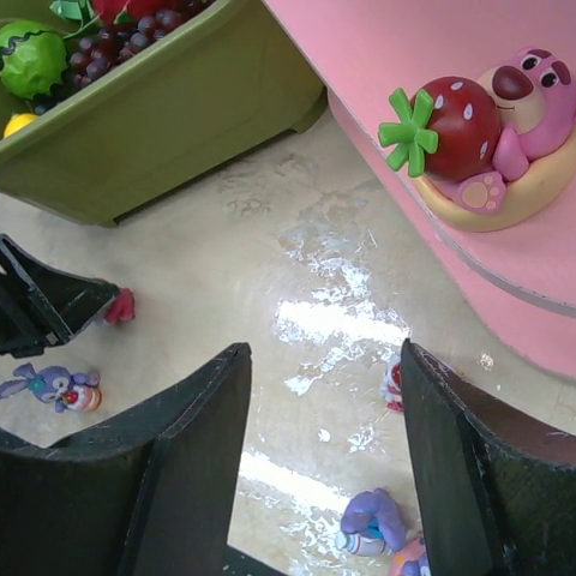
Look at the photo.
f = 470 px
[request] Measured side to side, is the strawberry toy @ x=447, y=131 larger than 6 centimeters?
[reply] No.
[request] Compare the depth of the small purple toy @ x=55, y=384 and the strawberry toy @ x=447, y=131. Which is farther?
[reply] the small purple toy
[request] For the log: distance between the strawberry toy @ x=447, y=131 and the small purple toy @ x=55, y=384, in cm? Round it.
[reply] The distance is about 45 centimeters.
